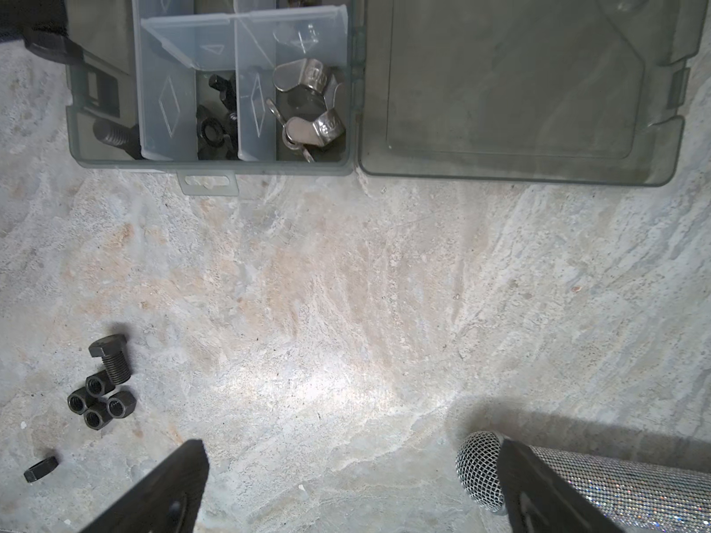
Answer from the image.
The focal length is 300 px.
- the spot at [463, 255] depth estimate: 23.1 cm.
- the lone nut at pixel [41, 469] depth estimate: 28.4 cm.
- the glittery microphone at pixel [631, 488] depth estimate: 19.5 cm.
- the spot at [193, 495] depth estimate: 8.1 cm.
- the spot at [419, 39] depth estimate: 22.2 cm.
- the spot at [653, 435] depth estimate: 22.6 cm.
